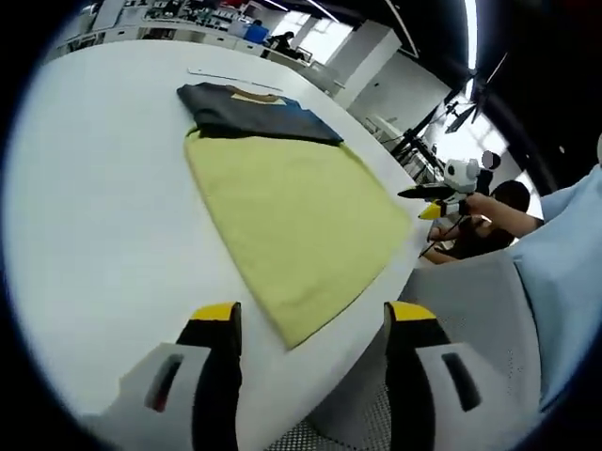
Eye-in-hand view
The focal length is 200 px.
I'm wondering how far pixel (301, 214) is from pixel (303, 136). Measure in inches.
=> 7.3 in.
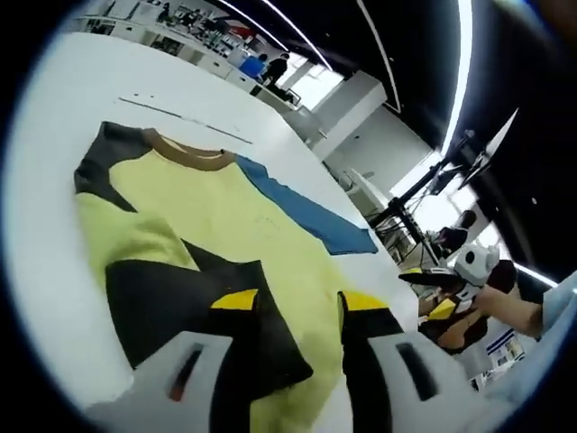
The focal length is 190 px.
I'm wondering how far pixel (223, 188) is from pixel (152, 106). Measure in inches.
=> 7.8 in.
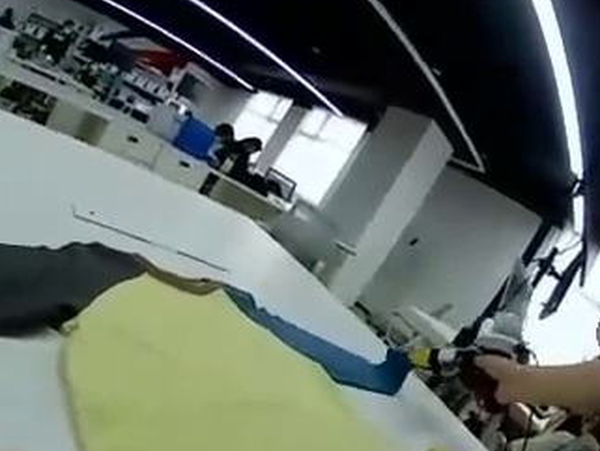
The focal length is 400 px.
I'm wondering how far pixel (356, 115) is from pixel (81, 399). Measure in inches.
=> 232.2 in.
